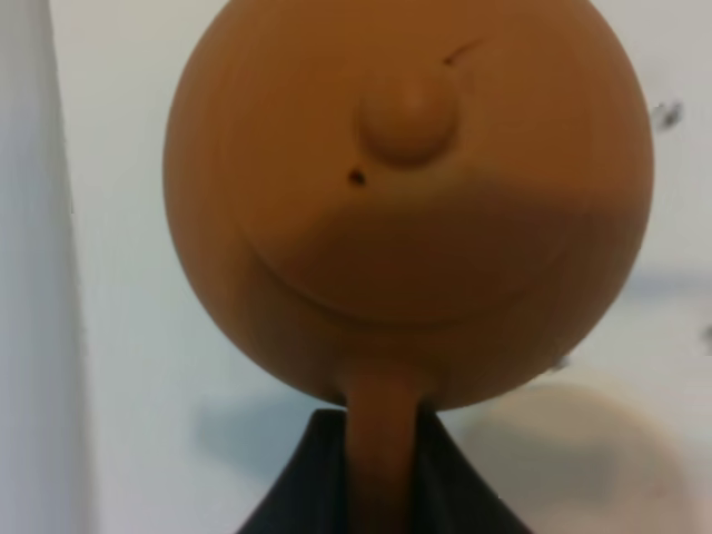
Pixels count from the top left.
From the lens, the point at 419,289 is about 0.093m away.
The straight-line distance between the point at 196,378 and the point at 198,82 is 0.288m.
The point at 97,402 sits 0.406m from the camera.
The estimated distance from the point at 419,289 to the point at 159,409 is 0.322m.
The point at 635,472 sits 0.257m from the camera.
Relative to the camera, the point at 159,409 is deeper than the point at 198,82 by 0.279m.
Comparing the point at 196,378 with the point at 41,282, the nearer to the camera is the point at 196,378.
